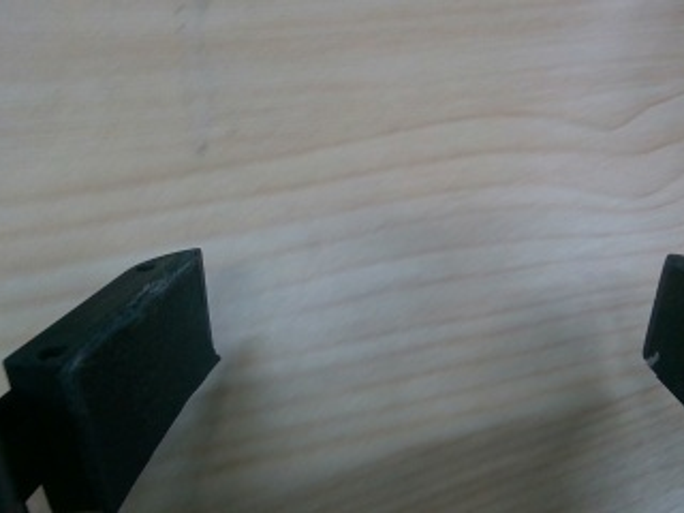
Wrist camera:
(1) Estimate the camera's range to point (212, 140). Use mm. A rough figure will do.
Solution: Around 137 mm.
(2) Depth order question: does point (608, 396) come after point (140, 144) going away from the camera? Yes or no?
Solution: No.
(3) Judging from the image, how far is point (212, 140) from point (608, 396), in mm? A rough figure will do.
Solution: Estimated: 122 mm.
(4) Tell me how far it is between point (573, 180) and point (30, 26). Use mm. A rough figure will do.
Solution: Somewhere around 179 mm.
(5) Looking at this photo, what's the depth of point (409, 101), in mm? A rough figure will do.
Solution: 141 mm or so.
